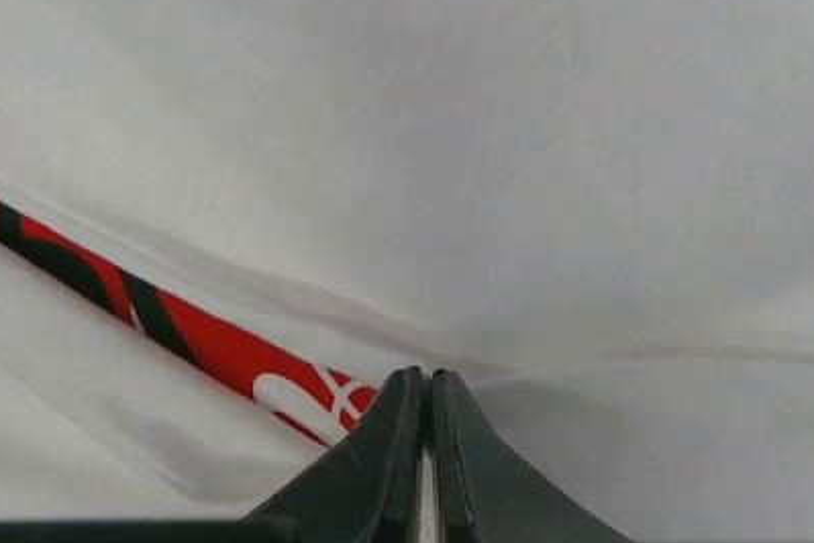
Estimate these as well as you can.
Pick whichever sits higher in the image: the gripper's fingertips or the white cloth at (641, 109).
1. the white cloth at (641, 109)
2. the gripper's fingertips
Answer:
1.
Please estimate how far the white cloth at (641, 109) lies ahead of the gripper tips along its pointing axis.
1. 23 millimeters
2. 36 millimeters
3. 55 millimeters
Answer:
2.
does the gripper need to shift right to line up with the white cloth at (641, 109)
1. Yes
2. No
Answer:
1.
